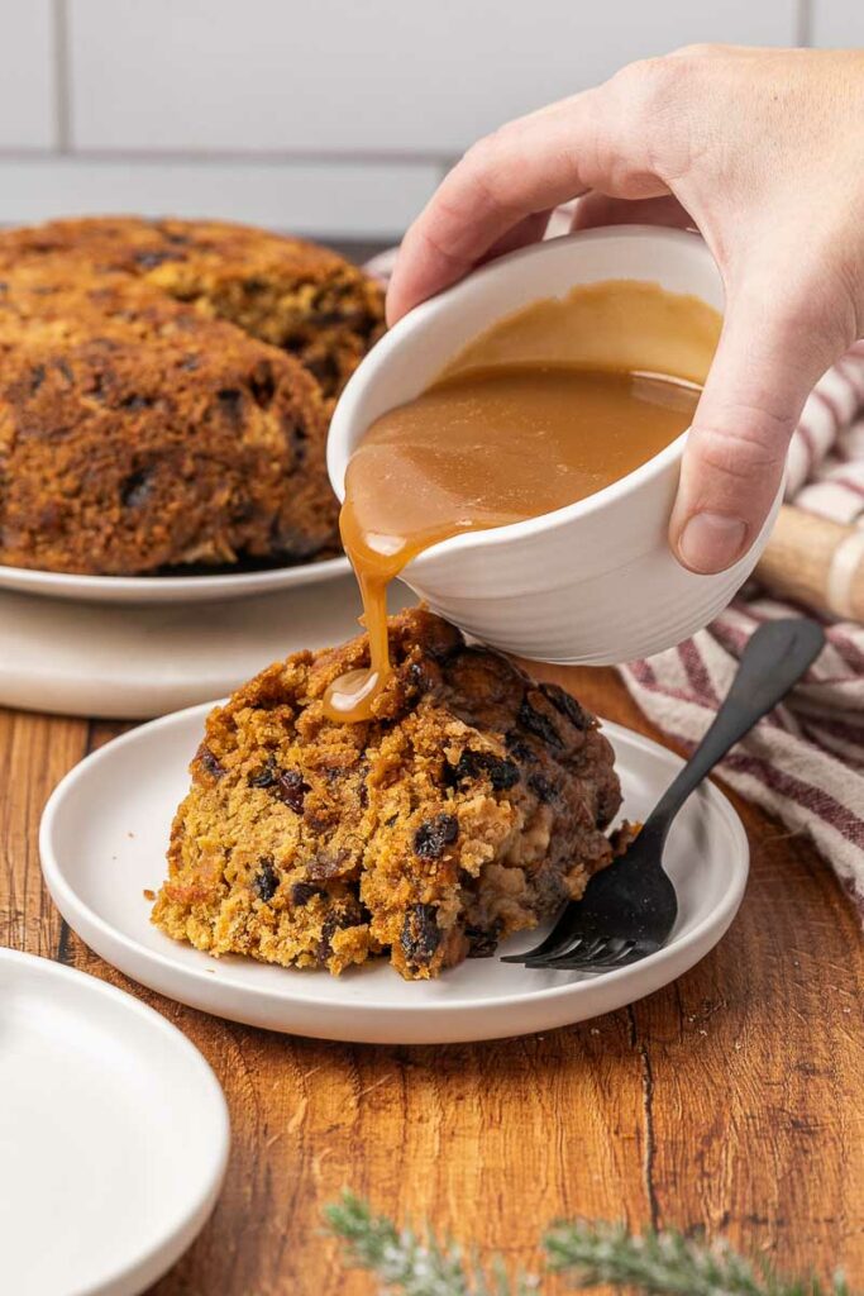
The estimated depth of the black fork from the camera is sixty-one centimetres.
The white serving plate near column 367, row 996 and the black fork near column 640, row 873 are eight centimetres apart.
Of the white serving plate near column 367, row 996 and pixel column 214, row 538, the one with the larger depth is pixel column 214, row 538.
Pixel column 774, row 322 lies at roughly fifty-four centimetres from the camera.
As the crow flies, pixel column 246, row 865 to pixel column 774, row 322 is eighteen centimetres.
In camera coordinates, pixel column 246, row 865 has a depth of fifty-nine centimetres.
